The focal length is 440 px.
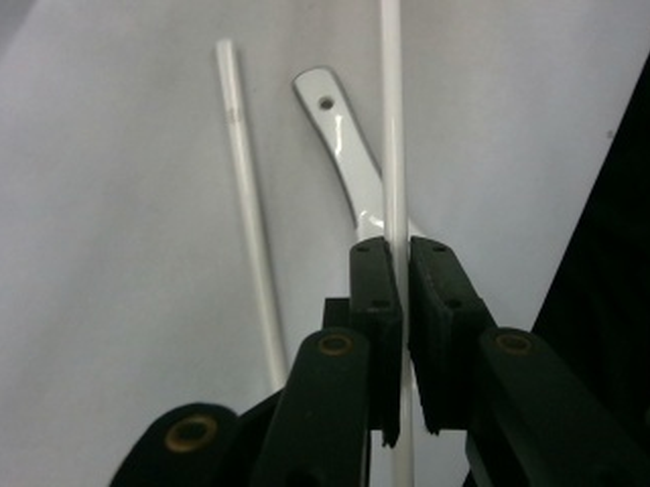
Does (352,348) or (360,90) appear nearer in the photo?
(352,348)

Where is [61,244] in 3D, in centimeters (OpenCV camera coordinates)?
(-10.1, 0.0, 17.8)

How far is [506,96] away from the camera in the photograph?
0.177m

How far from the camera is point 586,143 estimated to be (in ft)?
0.573

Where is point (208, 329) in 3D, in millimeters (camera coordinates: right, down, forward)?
(-44, 33, 173)

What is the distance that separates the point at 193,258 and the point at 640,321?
21.3 cm

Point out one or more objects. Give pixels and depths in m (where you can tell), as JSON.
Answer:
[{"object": "white chopstick", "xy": [393, 122]}, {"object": "ceramic spoon", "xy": [342, 138], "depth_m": 0.166}]

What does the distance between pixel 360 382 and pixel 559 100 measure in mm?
168

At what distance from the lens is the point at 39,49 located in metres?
0.185

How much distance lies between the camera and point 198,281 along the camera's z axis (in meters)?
0.174

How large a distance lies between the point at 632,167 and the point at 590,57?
73mm

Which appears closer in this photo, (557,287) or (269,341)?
(269,341)

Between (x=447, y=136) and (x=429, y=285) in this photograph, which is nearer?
(x=429, y=285)

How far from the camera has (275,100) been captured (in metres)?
0.180

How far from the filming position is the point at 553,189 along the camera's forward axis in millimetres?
173

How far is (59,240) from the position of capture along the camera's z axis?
0.178 m

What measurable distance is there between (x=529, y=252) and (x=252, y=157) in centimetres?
11.7

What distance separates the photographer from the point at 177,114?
18.1 centimetres
